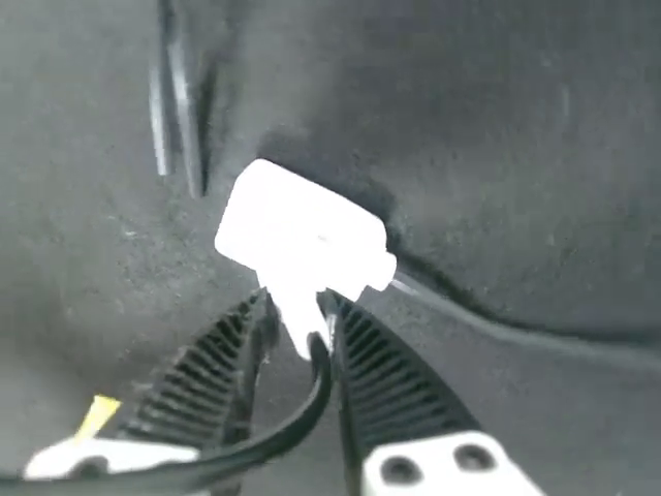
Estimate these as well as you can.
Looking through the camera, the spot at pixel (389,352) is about eleven centimetres away.
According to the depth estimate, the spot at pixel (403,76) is thirteen centimetres from the camera.
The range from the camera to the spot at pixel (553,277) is sixteen centimetres.
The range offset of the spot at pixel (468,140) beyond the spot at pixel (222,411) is five centimetres.
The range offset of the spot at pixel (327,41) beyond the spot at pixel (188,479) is six centimetres.
